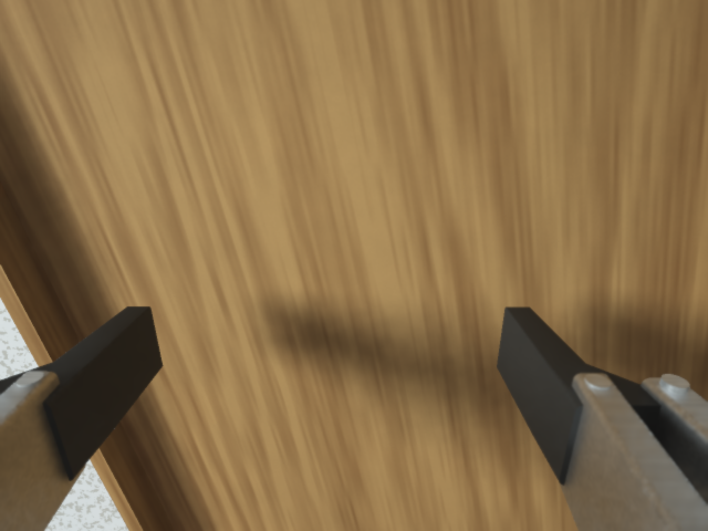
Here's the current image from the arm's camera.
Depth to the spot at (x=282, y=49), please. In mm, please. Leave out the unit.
117
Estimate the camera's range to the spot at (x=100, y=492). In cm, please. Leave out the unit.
18.4
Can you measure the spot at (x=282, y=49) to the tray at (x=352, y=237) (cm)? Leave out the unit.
5.9
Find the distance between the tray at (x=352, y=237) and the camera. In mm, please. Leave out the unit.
136
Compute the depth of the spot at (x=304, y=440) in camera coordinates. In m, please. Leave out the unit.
0.167
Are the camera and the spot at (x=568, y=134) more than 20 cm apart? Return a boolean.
False
